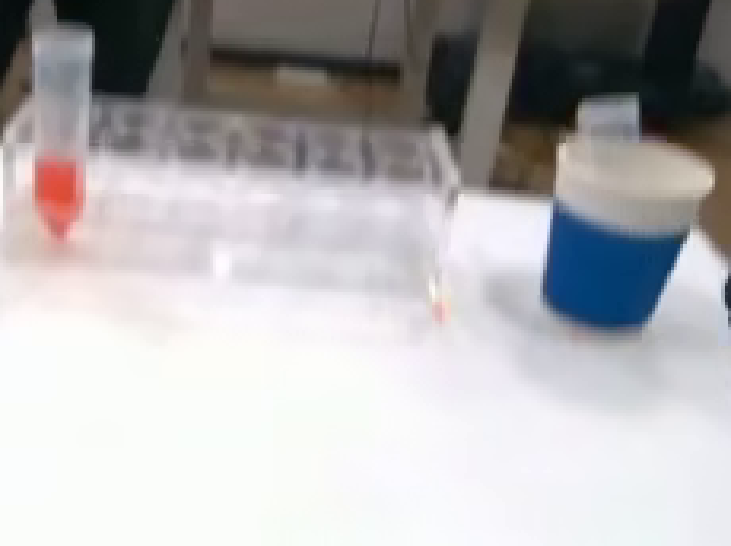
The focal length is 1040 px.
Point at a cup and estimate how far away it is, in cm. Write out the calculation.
Location: (630, 182)
Endpoints: (616, 325), (639, 142)
Size in pixels = sqrt((639 - 616)^2 + (325 - 142)^2) = 184 px
Physical size: about 9.9 cm
Distance from the camera = focal length * physical size / size in pixels = 1040 * 9.9 / 184 = 56.0 cm
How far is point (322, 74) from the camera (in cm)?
351.3
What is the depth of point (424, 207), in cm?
54.0
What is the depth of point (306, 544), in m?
0.393
